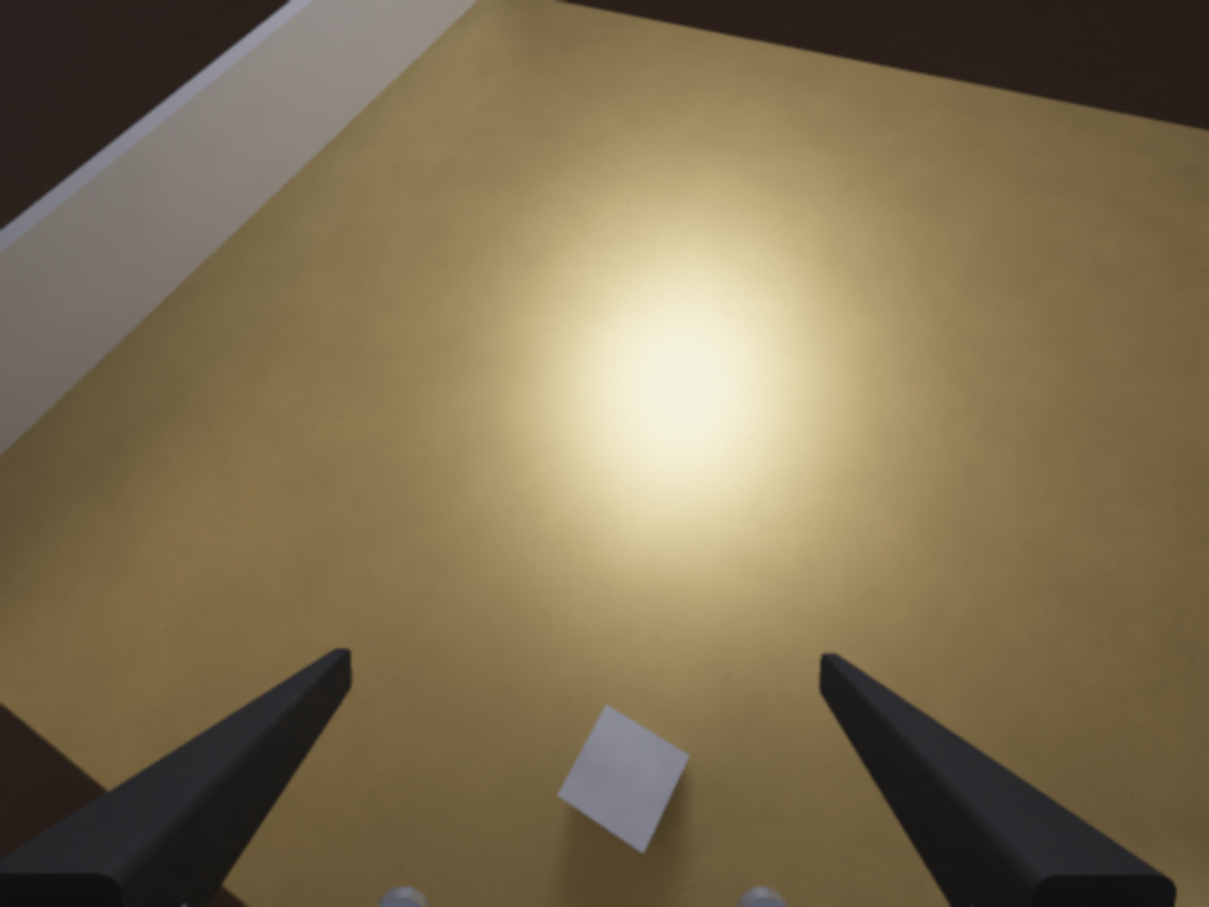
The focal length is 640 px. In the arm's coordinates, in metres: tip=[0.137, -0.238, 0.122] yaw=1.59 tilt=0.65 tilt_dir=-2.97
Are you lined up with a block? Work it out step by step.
Block: at (624, 777)
Spot straight below the gripper: (636, 748)
Error right in the picture ≈ -0.006 m
Error up in the picture ≈ -0.014 m
Picture right, in the arm's axes = (cos(yaw), sin(yaw)) = (cos(1.59), sin(1.59)) = (-0.019, 1.000)
Picture up, in the arm's axes = (-sin(yaw), cos(yaw)) = (-1.000, -0.019)
Move = error right × picture right + error up × picture up = -0.006 × (-0.019, 1.000) + (-0.014) × (-1.000, -0.019) = (0.014, -0.006) m
New position = tip + move = (0.137, -0.238) + (0.014, -0.006) = (0.151, -0.244) m
Length of the move = √(0.014² + (-0.006)²) = 0.015 m
Lined up (within 0.02 m)? 0.015 < 0.02, so yes
